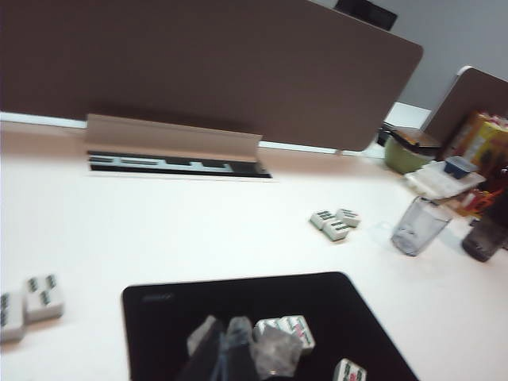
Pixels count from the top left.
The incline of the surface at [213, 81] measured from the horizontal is 88°.
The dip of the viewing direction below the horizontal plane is 30°.
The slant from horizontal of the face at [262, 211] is 0°.
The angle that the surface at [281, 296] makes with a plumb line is 90°.
